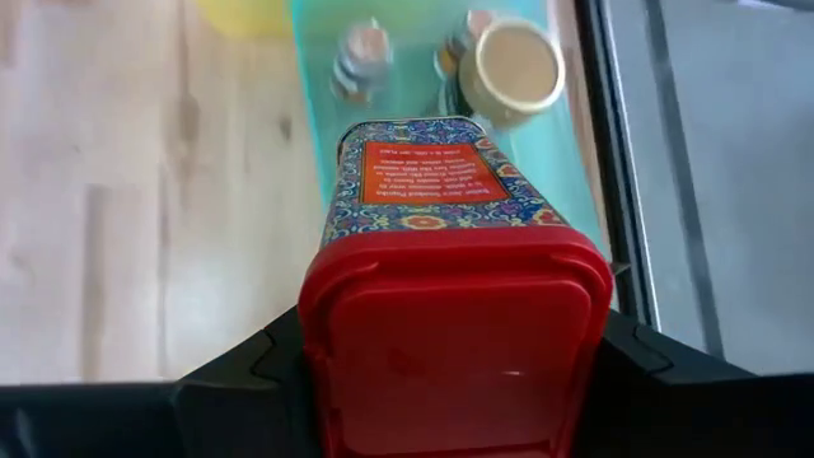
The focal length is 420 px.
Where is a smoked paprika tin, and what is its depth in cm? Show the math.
Position in the image: (459, 284)
Edge pixels: (303, 286), (612, 286)
Size in the image = 612 - 303 = 309 px
Real size ~ 4.8 cm
Depth = focal length * real size / size in the image = 420 * 4.8 / 309 = 6.5 cm
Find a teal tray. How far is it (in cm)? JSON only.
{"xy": [420, 20], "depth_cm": 34.9}
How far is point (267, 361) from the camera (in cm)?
6.4
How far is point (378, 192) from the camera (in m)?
0.08
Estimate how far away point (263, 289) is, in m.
0.29
